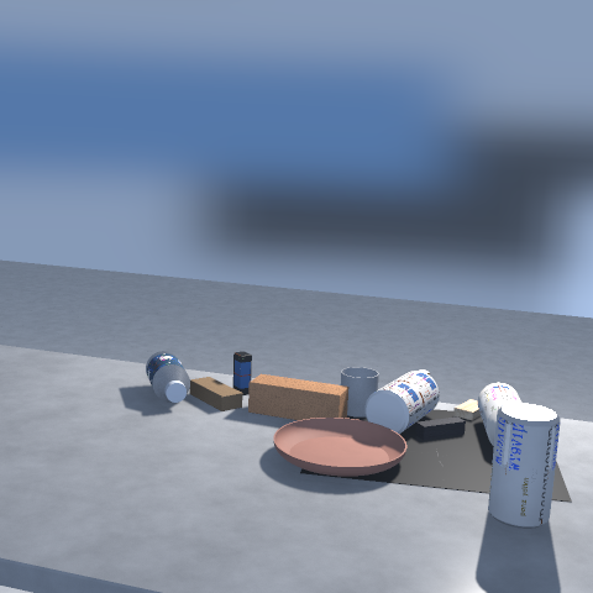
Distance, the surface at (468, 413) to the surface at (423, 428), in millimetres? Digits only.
119
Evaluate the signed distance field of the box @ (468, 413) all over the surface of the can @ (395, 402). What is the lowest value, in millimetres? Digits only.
31
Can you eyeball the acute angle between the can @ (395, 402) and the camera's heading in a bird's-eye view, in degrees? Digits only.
30
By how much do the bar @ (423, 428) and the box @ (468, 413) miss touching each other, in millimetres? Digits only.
50
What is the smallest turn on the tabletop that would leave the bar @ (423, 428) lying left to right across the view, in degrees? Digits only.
25
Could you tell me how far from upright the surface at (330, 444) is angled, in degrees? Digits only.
90
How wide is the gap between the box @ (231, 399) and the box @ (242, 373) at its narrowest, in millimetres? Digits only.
27
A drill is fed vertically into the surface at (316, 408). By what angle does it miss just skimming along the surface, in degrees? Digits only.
0
